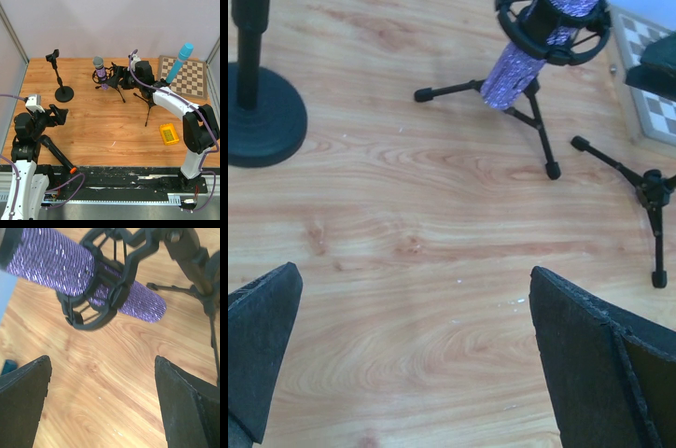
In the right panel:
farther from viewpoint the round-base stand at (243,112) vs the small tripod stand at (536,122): The small tripod stand.
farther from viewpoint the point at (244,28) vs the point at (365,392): The point at (365,392).
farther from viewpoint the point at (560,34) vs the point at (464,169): The point at (464,169).
